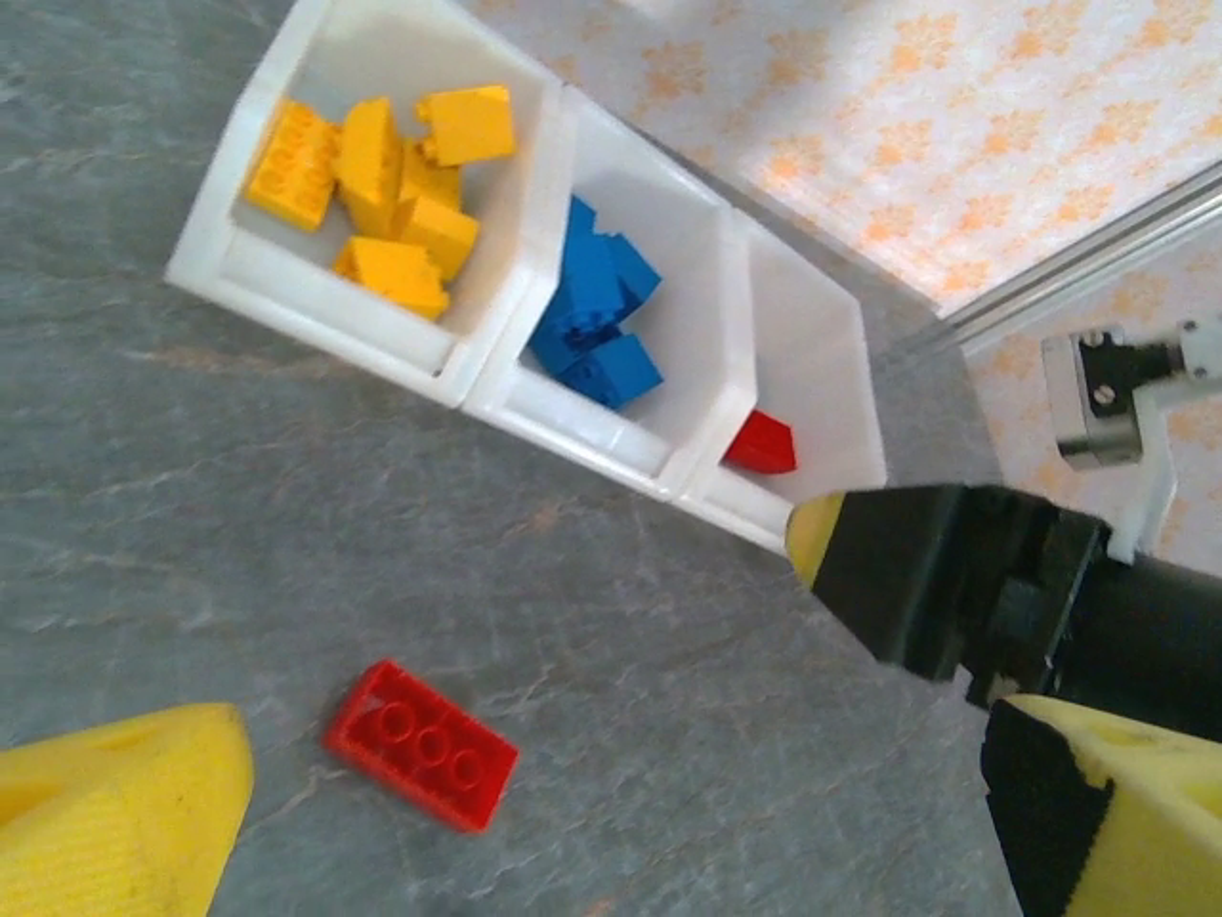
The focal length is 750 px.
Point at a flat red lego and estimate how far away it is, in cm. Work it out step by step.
Position in the image: (421, 744)
Endpoints: (346, 698), (504, 795)
Span in the image = √((504 − 346)² + (795 − 698)²) = 185 px
Actual span ≈ 6.9 cm
Depth = focal length × actual span / span in the image = 750 × 6.9 / 185 = 28.0 cm
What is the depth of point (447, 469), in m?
0.343
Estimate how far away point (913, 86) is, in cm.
60.0
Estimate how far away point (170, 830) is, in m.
0.080
